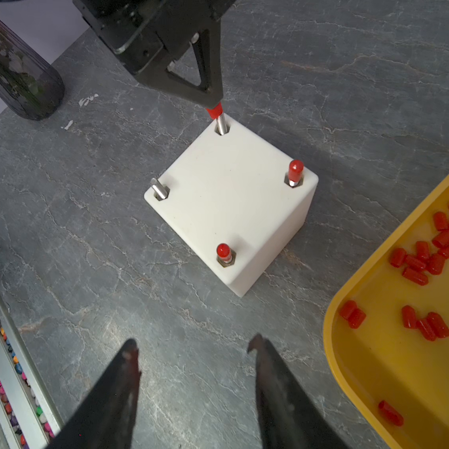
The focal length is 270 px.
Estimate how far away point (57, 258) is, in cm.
37.1
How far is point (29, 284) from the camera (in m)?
0.37
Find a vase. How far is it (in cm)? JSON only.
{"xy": [14, 70], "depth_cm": 41.5}
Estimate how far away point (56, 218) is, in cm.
39.8
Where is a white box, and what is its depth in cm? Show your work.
Location: (230, 202)
Edges: (191, 247), (278, 149)
Size in the image = √((278 - 191)² + (247 - 149)²) = 131 px
Actual size ≈ 10.6 cm
Depth = focal length × actual size / size in the image = 270 × 10.6 / 131 = 21.8 cm
